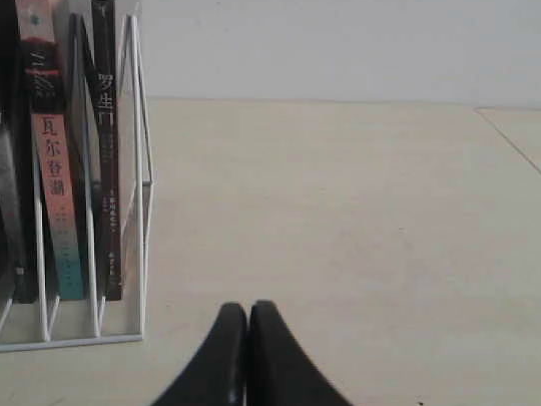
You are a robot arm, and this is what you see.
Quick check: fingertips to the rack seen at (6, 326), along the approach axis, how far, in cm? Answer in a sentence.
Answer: The forward offset of the rack seen at (6, 326) from the gripper's fingertips along the approach axis is 19.3 centimetres.
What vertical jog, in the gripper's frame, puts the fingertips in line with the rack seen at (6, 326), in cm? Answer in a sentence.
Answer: The up/down move of the end effector in its own frame that lines it up with the rack seen at (6, 326) is 12.6 centimetres down.
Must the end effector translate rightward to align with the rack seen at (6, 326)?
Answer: No
